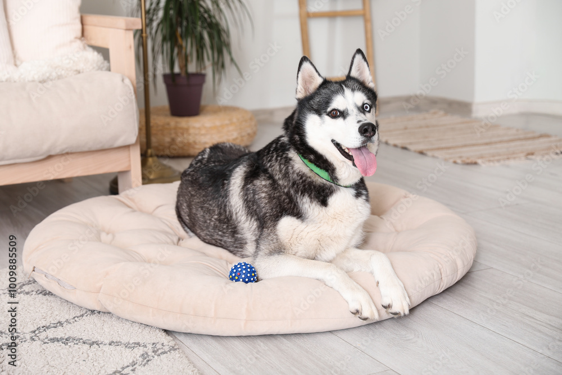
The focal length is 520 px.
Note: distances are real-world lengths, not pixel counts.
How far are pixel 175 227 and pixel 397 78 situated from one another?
4.18 metres

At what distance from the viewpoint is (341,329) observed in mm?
1628

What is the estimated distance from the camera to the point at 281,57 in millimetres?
5215

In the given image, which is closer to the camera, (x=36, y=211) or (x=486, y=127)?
(x=36, y=211)

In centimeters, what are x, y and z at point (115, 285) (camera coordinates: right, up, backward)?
(-53, -31, -166)

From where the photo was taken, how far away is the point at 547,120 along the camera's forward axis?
195 inches

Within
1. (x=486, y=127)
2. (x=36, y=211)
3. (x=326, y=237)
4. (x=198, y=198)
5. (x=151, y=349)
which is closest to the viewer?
(x=151, y=349)

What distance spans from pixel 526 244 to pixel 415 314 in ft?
2.87

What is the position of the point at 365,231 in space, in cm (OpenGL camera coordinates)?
(37, -19, -226)

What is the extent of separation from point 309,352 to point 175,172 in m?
2.11

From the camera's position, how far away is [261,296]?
5.24 ft

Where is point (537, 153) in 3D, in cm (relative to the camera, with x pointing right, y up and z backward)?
(189, 25, -383)

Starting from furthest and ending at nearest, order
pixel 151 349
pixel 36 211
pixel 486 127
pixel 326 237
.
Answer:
1. pixel 486 127
2. pixel 36 211
3. pixel 326 237
4. pixel 151 349

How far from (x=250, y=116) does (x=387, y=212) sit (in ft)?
6.33

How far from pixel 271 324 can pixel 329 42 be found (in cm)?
436

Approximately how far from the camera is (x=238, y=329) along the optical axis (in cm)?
156

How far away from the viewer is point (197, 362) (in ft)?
4.82

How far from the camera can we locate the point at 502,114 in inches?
208

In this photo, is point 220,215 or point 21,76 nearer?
point 220,215

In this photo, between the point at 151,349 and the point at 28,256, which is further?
the point at 28,256

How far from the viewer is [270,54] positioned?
16.9ft

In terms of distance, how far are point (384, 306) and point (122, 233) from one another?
3.74 feet

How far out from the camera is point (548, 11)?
197 inches
